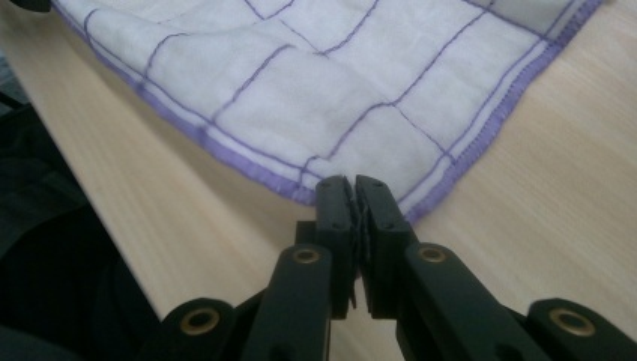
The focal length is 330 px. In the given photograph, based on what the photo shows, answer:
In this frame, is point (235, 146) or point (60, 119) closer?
point (235, 146)

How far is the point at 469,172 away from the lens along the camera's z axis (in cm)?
14.4

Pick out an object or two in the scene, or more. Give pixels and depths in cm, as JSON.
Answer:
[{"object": "cloth", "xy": [323, 77], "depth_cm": 15.7}]

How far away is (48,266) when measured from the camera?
0.726 ft

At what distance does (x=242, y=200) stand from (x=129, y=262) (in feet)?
0.171

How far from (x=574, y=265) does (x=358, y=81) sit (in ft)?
0.391

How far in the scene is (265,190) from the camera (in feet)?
0.458

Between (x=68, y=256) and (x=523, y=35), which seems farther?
(x=68, y=256)

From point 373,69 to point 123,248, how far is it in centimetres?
14.2

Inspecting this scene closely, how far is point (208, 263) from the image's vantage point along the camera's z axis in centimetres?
13.3

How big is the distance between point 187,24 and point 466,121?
6.27 inches

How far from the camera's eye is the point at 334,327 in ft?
0.398

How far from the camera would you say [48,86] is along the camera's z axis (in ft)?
0.570

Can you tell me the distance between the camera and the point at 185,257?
0.441ft

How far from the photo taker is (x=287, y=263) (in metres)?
0.067

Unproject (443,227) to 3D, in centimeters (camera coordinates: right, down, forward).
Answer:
(5.2, 2.0, 13.5)

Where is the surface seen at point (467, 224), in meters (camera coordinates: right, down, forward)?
(0.062, 0.018, 0.135)

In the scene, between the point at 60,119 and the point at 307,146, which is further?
the point at 60,119
